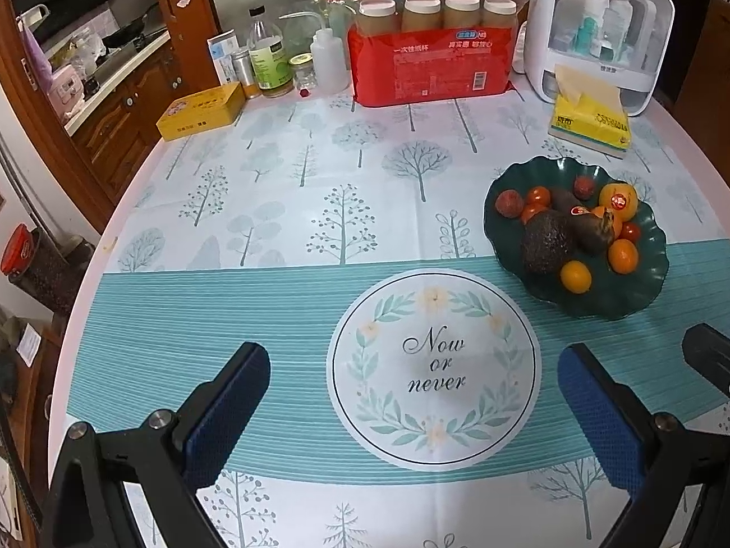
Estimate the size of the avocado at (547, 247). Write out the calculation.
True size ≈ 6.3 cm
Edge pixels: (547, 209), (547, 273)
Apparent size = 273 - 209 = 64 px
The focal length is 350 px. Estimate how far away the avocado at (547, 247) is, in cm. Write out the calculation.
Distance from the camera = focal length * true size / apparent size = 350 * 6.3 / 64 = 34.5 cm
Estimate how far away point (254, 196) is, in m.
0.442
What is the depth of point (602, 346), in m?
0.301
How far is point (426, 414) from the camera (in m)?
0.276
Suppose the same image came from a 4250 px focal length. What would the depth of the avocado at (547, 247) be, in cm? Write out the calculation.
Distance from the camera = focal length * true size / apparent size = 4250 * 6.3 / 64 = 418.4 cm
